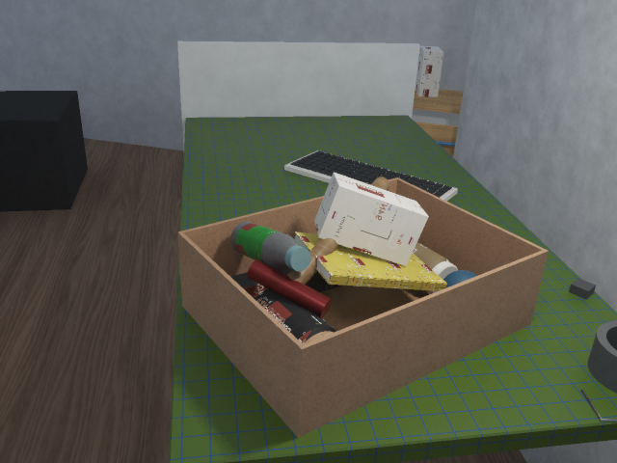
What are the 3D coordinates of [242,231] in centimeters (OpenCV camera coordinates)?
(-9.0, -0.1, 83.7)

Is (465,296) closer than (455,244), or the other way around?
(465,296)

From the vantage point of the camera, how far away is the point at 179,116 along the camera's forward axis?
339.7 cm

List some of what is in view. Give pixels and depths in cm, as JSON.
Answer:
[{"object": "bottle", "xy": [269, 247], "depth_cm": 77.4}, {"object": "book", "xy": [370, 269], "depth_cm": 80.8}]

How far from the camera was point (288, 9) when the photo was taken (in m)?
2.998

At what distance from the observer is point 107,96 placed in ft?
11.346

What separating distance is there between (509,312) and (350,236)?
0.779 ft

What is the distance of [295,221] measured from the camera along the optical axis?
940 millimetres

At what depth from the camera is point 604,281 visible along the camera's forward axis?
120.9 cm

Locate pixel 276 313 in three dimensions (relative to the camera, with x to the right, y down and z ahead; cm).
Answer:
(-3.9, 10.0, 74.8)

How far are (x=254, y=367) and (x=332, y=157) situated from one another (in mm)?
779

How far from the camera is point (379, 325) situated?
2.210 ft

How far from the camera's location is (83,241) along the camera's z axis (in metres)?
2.485

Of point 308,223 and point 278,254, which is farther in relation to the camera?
point 308,223

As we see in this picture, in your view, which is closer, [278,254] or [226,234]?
[278,254]

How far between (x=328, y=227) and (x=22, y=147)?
2179mm

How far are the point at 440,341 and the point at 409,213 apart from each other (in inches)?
6.86

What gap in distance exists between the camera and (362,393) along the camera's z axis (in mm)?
705
